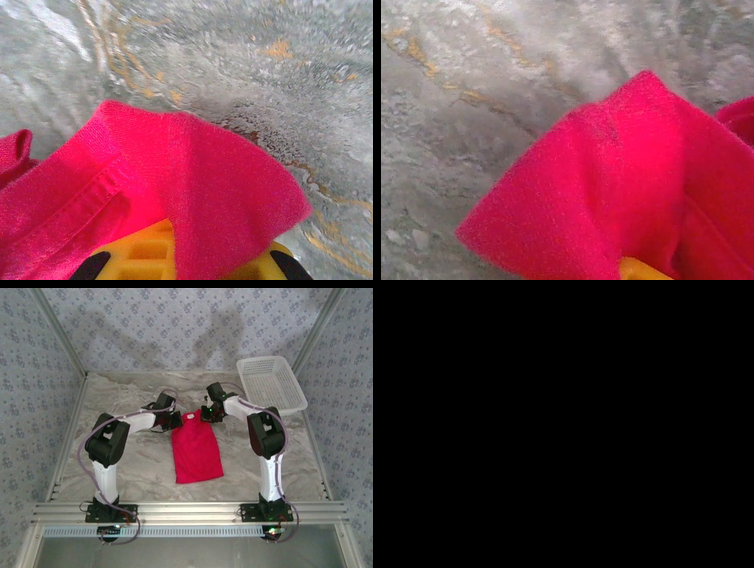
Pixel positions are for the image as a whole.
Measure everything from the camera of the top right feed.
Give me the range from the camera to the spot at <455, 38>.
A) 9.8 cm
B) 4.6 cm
A) 9.8 cm
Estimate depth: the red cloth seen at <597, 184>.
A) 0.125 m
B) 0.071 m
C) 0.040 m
B) 0.071 m
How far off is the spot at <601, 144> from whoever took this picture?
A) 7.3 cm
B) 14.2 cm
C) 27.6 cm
A) 7.3 cm
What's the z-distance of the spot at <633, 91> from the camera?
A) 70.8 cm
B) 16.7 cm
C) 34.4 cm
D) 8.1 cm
D) 8.1 cm
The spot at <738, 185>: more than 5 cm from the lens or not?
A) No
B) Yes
B) Yes
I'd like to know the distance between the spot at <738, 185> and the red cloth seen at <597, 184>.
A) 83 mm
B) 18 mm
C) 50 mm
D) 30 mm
D) 30 mm
